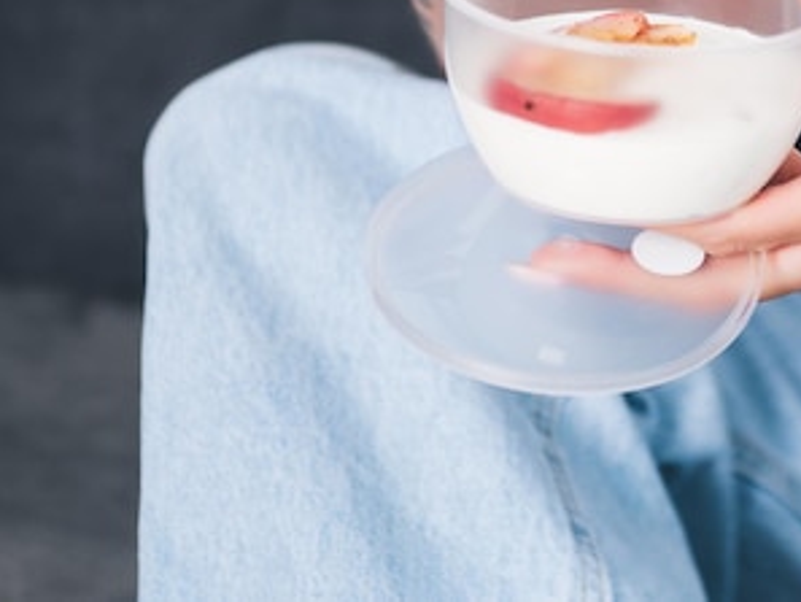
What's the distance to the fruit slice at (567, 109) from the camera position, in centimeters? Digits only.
70.7

